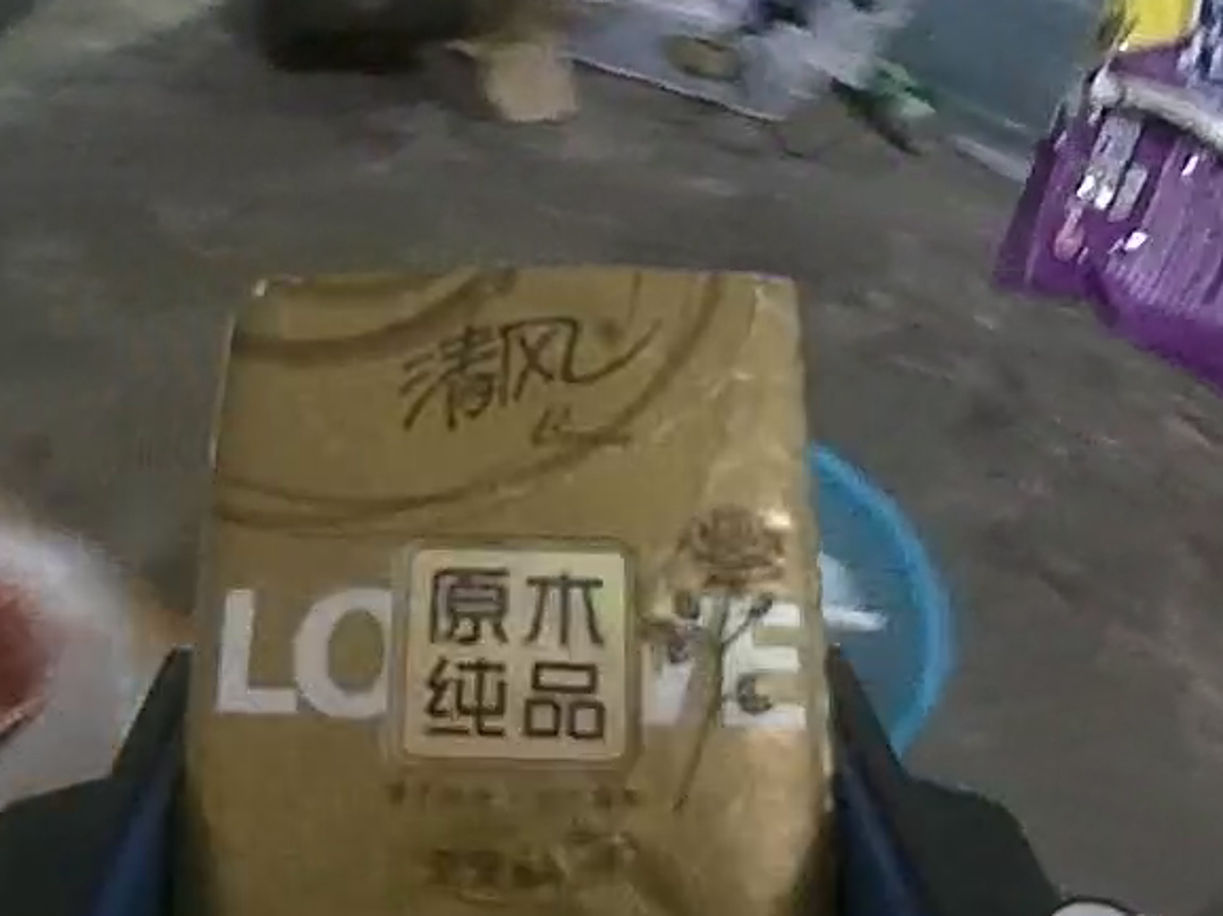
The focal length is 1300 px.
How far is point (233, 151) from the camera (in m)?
1.203
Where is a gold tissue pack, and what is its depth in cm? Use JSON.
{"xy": [502, 817], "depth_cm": 9.5}
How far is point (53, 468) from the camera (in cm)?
90.5
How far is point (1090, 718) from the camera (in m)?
0.892
